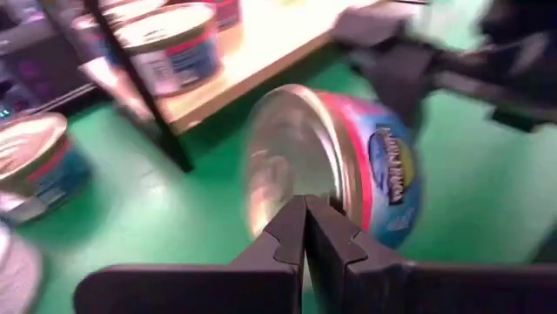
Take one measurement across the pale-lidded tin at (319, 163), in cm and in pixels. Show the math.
Actual size ≈ 7.8 cm
Edge pixels: (248, 157), (419, 172)
Size in pixels = √((419 - 248)² + (172 - 157)²) = 172 px
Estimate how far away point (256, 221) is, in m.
0.140
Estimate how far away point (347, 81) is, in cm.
28.0
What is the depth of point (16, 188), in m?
0.189
